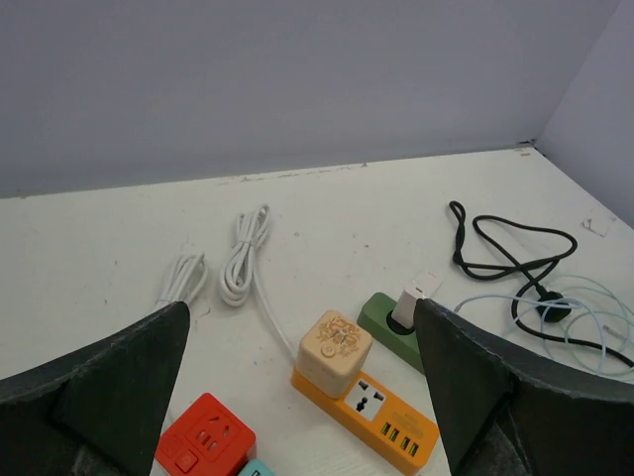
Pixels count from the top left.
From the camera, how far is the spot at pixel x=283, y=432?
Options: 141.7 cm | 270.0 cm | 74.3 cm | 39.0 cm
39.0 cm
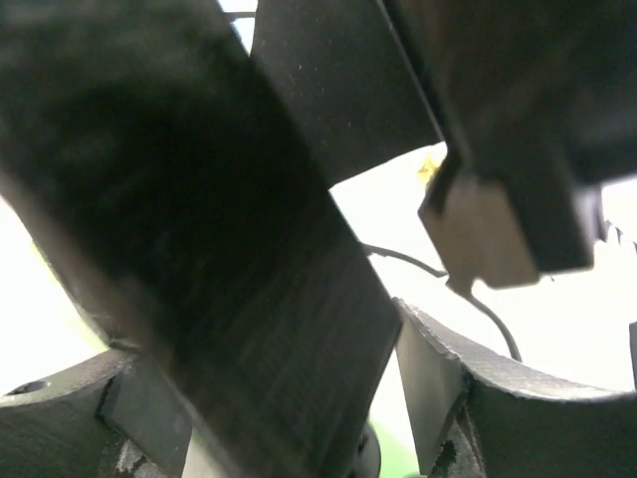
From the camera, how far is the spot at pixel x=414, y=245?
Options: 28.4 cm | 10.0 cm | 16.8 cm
28.4 cm
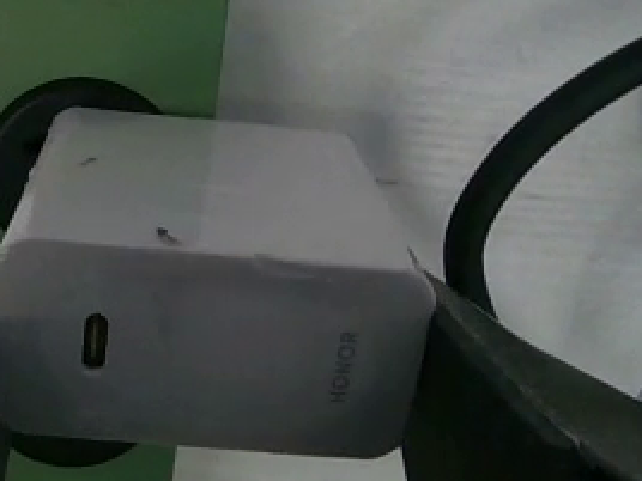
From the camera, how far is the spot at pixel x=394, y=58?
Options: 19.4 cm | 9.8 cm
19.4 cm
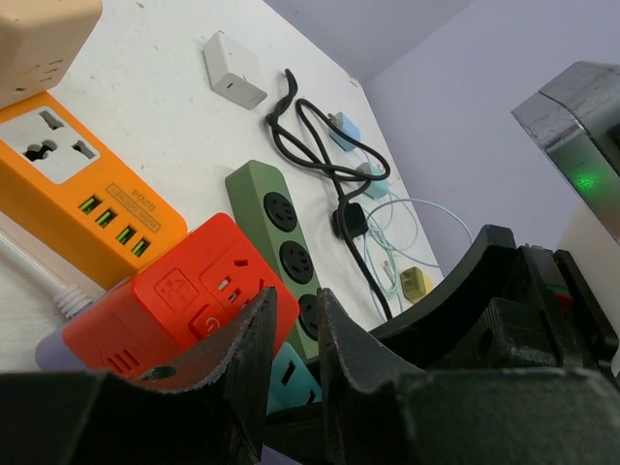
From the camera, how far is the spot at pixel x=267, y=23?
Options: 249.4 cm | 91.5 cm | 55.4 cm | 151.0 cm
55.4 cm
